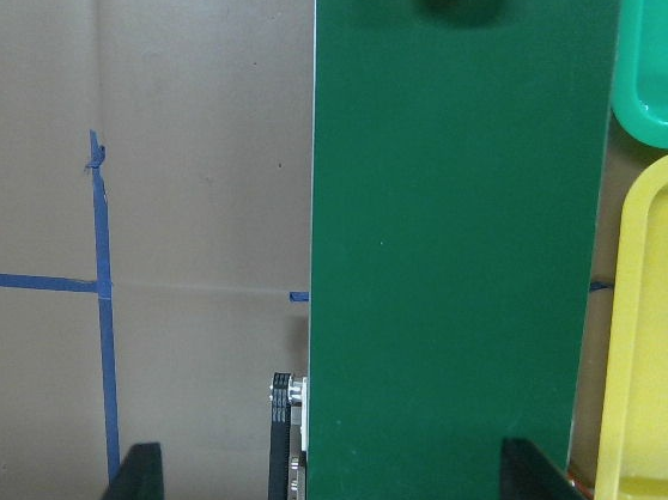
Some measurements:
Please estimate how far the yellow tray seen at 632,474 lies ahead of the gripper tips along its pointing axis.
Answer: 208 millimetres.
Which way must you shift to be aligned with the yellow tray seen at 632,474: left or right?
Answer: Right.
